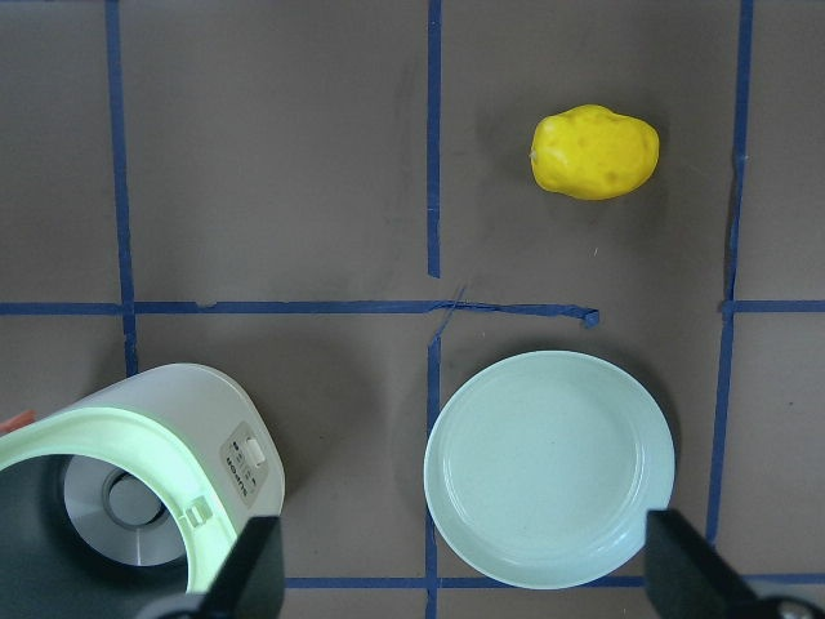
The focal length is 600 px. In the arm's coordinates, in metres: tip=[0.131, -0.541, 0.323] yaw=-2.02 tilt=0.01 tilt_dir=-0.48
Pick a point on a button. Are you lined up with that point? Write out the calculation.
Button: pixel (252, 455)
Going straight down, the gripper lands at: (431, 349)
Offset right in the image ≈ -0.127 m
Offset up in the image ≈ -0.060 m
Image right, in the arm's axes = (cos(yaw), sin(yaw)) = (cos(-2.02), sin(-2.02)) = (-0.434, -0.901)
Image up, in the arm's axes = (-sin(yaw), cos(yaw)) = (0.901, -0.434)
Move = offset right * image right + offset up * image up = -0.127 * (-0.434, -0.901) + (-0.060) * (0.901, -0.434) = (0.001, 0.140) m
New position = tip + move = (0.131, -0.541) + (0.001, 0.140) = (0.132, -0.401) m
Distance to move = sqrt(0.001^2 + 0.140^2) = 0.140 m
Lined up (within 0.02 m)? 0.140 >= 0.02, so no
